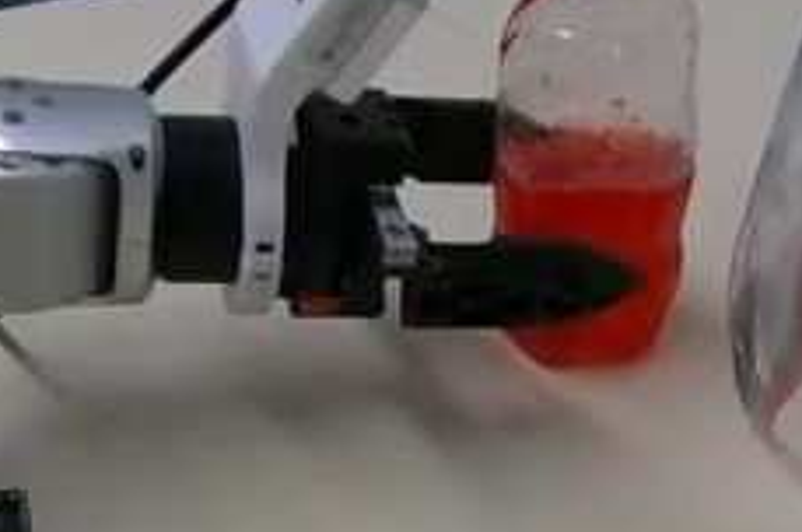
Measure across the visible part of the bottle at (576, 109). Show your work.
Actual size ~ 5.5 cm
Opposite edges: (504, 107), (696, 113)
Size in the image = sqrt((696 - 504)**2 + (113 - 107)**2) = 192 px
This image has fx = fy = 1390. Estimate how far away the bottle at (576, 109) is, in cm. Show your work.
Depth = focal length * actual size / size in the image = 1390 * 5.5 / 192 = 39.8 cm
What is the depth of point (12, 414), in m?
0.435
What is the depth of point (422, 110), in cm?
42.6
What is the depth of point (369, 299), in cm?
39.1
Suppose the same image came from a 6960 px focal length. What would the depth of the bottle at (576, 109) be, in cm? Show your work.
Depth = focal length * actual size / size in the image = 6960 * 5.5 / 192 = 199.4 cm
